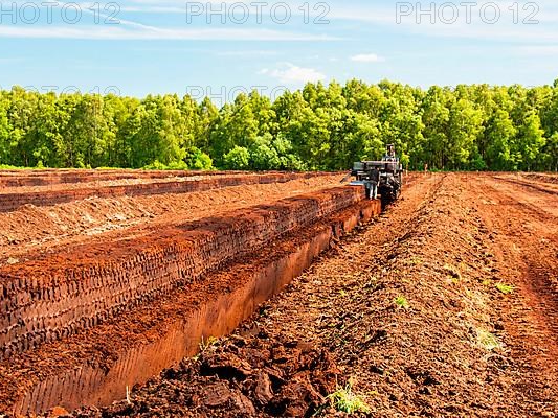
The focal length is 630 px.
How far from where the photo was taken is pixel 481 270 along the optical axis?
13.0m

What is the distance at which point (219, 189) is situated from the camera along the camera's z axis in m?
32.4

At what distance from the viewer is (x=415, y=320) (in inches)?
326

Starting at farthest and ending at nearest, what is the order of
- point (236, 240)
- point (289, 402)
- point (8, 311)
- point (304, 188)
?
point (304, 188) → point (236, 240) → point (8, 311) → point (289, 402)

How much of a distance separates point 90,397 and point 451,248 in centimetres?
1014

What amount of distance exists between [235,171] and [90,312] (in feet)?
202

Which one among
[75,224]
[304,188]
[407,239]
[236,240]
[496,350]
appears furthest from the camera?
[304,188]

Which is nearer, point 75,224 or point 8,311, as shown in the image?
point 8,311

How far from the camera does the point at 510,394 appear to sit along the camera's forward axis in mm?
6436

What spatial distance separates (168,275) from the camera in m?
9.81

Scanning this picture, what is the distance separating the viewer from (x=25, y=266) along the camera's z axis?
304 inches

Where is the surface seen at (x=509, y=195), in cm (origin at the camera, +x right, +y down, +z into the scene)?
(1267, -72, 3462)

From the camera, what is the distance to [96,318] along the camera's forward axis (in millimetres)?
7951

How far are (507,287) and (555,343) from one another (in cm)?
329

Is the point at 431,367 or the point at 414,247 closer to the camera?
the point at 431,367

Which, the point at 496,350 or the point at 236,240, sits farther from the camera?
the point at 236,240

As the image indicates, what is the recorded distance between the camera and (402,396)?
19.3ft

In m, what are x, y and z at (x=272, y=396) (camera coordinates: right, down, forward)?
(-0.06, 1.68, 5.66)

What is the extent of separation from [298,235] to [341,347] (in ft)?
24.4

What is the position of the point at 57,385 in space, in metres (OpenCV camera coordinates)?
(-2.07, 1.65, 5.95)

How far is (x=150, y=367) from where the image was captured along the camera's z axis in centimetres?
716

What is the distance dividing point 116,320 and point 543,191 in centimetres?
3526

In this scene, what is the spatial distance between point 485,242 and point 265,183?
1125 inches
